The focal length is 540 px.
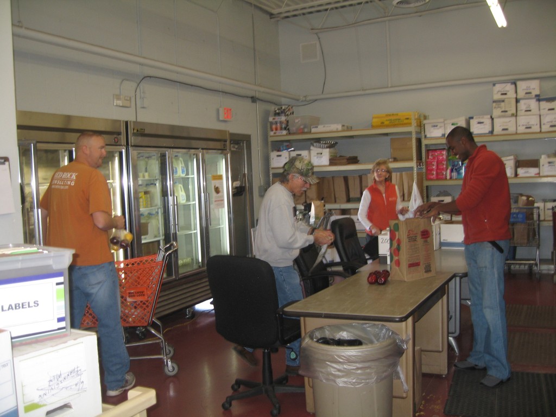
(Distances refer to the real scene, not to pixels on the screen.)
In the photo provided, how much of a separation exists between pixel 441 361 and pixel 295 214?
1.54 metres

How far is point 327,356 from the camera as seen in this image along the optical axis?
2.51 meters

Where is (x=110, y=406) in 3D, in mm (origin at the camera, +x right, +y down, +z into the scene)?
(-474, 560, 1522)

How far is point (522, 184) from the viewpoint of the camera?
7801mm

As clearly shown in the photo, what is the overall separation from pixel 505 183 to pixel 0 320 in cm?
324

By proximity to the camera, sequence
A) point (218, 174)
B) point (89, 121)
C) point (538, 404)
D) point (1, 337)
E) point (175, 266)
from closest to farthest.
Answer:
point (1, 337), point (538, 404), point (89, 121), point (175, 266), point (218, 174)

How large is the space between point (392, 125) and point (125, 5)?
4015 millimetres

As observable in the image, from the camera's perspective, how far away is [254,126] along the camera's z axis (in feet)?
26.7

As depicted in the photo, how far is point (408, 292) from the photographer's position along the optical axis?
3287 mm

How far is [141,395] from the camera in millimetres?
1476

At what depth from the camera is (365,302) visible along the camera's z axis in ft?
10.1

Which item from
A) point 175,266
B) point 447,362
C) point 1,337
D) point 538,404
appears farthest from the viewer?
point 175,266

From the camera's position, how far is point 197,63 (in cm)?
687

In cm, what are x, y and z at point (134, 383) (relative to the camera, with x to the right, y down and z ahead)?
(-109, 133, 409)

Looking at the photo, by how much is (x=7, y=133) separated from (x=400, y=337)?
7.15 ft

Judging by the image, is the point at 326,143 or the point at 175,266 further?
the point at 326,143

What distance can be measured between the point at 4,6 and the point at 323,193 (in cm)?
608

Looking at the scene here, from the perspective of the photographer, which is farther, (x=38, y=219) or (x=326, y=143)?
(x=326, y=143)

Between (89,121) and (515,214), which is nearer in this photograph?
(89,121)

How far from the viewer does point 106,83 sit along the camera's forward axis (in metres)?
5.33

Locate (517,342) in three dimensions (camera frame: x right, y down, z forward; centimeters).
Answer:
(209, 117, 469)

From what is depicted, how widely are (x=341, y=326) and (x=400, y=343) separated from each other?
1.21 ft

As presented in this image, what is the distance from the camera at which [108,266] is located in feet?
12.1
